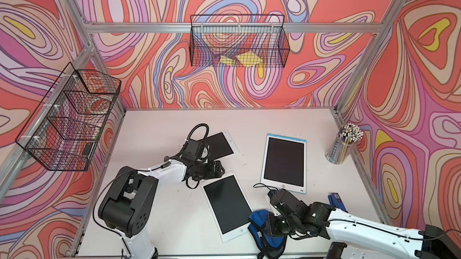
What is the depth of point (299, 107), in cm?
126.8
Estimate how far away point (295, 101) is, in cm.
124.7
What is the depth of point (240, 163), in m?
1.020
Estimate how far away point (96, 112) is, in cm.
83.2
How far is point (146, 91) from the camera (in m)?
1.179
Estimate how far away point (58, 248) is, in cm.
78.1
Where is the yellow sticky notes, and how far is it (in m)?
(247, 58), 0.927 m
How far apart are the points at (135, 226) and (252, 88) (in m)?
0.888
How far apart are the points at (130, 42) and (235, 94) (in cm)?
55.4
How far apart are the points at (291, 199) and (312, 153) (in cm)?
47.4
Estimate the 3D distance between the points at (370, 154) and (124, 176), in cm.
102.6
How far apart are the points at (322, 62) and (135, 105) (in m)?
0.979
